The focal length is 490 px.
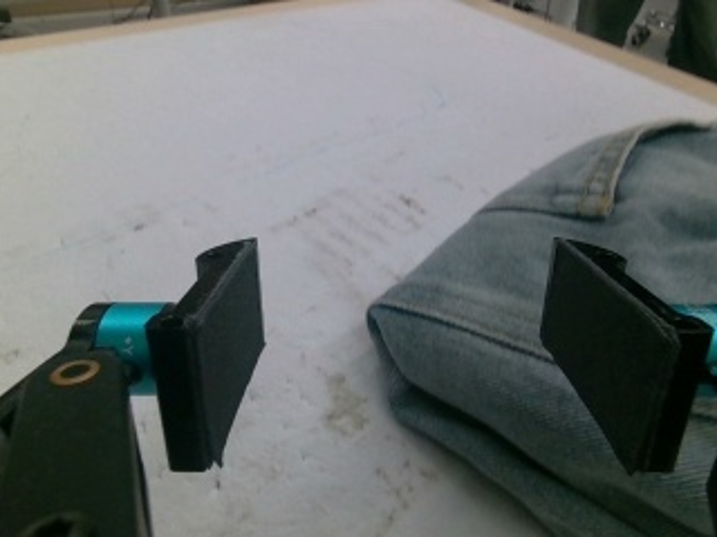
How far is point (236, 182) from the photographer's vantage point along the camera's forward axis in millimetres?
239

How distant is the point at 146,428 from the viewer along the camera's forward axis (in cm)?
13.8

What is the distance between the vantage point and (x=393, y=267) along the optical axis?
0.207 metres

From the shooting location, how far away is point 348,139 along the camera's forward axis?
11.04 inches

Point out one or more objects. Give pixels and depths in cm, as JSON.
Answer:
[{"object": "jeans", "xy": [498, 285], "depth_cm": 14.8}]

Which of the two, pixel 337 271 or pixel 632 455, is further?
pixel 337 271

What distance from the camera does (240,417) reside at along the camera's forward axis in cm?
15.1

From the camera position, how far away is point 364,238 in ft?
0.718

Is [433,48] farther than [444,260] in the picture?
Yes

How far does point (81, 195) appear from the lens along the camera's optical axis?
0.718 ft

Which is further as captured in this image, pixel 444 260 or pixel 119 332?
pixel 444 260

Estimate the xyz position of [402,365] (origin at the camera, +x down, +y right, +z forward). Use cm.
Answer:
(3.0, 1.4, 15.1)

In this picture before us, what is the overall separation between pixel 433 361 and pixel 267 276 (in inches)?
3.25

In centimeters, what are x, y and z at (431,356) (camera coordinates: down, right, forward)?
(2.6, 2.1, 14.3)

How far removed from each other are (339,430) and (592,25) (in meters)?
1.556

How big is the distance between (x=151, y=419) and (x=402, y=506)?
0.076 metres

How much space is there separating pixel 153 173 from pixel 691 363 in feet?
0.759

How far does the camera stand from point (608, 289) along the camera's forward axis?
0.082 metres
